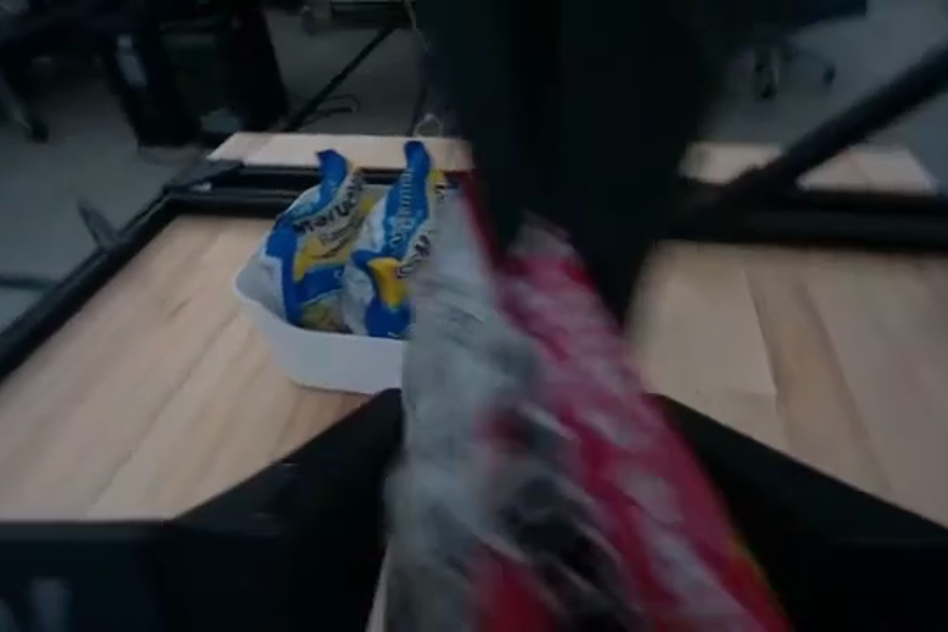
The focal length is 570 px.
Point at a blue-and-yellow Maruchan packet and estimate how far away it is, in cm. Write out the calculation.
Pixel: (395, 236)
Opposite edges: (366, 334), (421, 143)
Size in pixels = sqrt((421 - 366)**2 + (334 - 143)**2) = 199 px
Physical size ~ 12.9 cm
Depth = focal length * physical size / size in pixels = 570 * 12.9 / 199 = 36.9 cm
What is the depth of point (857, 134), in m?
0.42
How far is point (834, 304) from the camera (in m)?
0.42
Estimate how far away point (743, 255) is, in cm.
47.1
